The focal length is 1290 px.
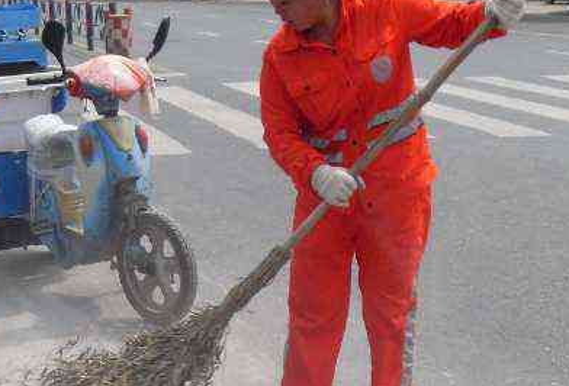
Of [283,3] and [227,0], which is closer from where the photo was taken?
[283,3]

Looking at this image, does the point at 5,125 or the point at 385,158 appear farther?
the point at 5,125

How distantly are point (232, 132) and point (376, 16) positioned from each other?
8934 mm

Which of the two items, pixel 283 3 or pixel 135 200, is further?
pixel 135 200

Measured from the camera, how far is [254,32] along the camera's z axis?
32.2m

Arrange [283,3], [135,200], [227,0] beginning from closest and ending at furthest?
1. [283,3]
2. [135,200]
3. [227,0]

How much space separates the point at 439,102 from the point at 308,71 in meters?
11.0

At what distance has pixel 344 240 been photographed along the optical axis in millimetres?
4406

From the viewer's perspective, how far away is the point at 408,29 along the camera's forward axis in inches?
168

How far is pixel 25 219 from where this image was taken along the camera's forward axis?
7029mm

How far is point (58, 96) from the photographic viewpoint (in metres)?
7.16

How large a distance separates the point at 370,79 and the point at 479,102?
11046 mm

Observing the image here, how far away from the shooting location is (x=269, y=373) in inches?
213

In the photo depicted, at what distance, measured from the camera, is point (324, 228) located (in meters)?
4.38

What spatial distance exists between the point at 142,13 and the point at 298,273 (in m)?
45.7

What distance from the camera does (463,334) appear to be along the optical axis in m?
5.91

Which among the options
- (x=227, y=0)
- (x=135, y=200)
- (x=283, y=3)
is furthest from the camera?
(x=227, y=0)

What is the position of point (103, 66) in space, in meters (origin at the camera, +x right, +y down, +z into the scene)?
(-0.86, -0.61, 6.11)

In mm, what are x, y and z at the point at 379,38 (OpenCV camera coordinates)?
(301, -494, 4195)

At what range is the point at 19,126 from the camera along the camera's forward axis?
7.07 metres

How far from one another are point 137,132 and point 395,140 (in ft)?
7.70

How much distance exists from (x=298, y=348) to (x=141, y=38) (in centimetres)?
2796

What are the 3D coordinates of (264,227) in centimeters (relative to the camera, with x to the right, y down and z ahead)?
(-13, 22, 839)
